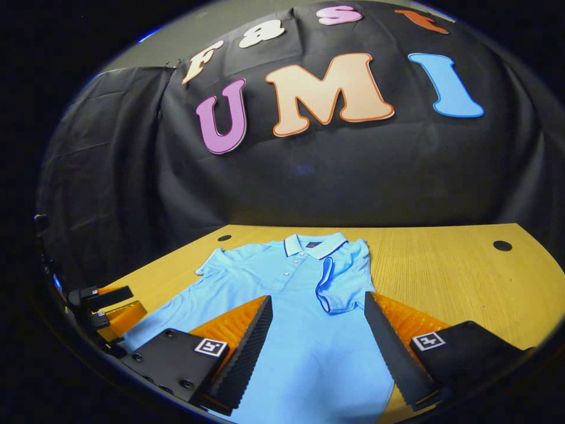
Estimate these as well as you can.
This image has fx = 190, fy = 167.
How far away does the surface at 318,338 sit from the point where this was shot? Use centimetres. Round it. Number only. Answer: 20
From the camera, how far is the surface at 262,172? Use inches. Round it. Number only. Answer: 24
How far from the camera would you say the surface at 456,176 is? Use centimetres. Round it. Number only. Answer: 34
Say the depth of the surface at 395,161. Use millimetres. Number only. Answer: 419
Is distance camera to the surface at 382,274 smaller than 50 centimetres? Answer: yep
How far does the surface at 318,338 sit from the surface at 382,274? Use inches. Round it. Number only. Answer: 7
